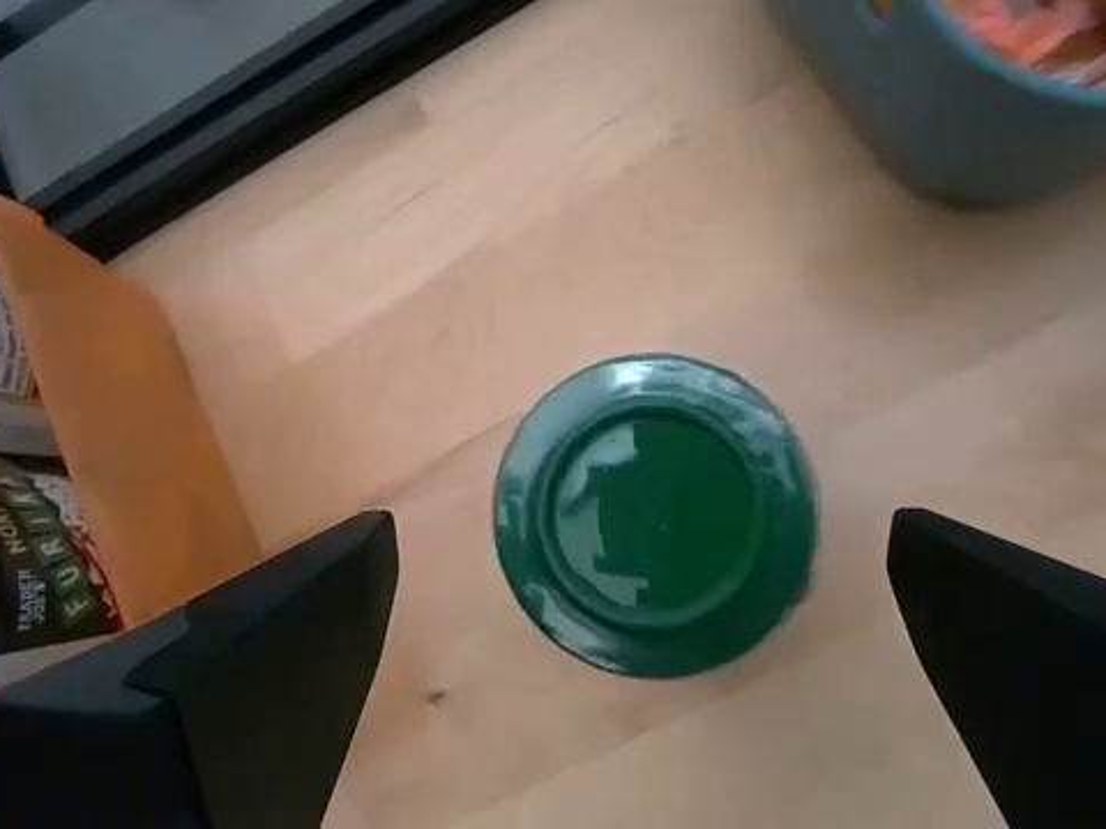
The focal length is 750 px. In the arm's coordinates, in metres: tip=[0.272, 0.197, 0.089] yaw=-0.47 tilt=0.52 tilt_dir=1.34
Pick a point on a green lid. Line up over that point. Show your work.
Green lid: pixel (653, 512)
Where the gripper would land: (634, 551)
Offset right in the image ≈ 0.003 m
Offset up in the image ≈ 0.005 m
Image right, in the arm's axes = (cos(yaw), sin(yaw)) = (cos(-0.47), sin(-0.47)) = (0.892, -0.453)
Image up, in the arm's axes = (-sin(yaw), cos(yaw)) = (0.453, 0.892)
Move = offset right × image right + offset up × image up = 0.003 × (0.892, -0.453) + 0.005 × (0.453, 0.892) = (0.005, 0.003) m
Goal = tip + move = (0.272, 0.197) + (0.005, 0.003) = (0.277, 0.200) m
Length of the move = √(0.005² + 0.003²) = 0.006 m
Lined up before the move (within 0.02 m)? 0.006 < 0.02, so yes
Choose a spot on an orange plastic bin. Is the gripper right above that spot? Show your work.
Orange plastic bin: pixel (102, 438)
Where the gripper would land: (634, 551)
Offset right in the image ≈ -0.130 m
Offset up in the image ≈ 0.027 m
Image right, in the arm's axes = (cos(yaw), sin(yaw)) = (cos(-0.47), sin(-0.47)) = (0.892, -0.453)
Image up, in the arm's axes = (-sin(yaw), cos(yaw)) = (0.453, 0.892)
Move = offset right × image right + offset up × image up = -0.130 × (0.892, -0.453) + 0.027 × (0.453, 0.892) = (-0.104, 0.083) m
Goal = tip + move = (0.272, 0.197) + (-0.104, 0.083) = (0.168, 0.280) m
Length of the move = √((-0.104)² + 0.083²) = 0.133 m
Lined up (within 0.02 m)? 0.133 ≥ 0.02, so no
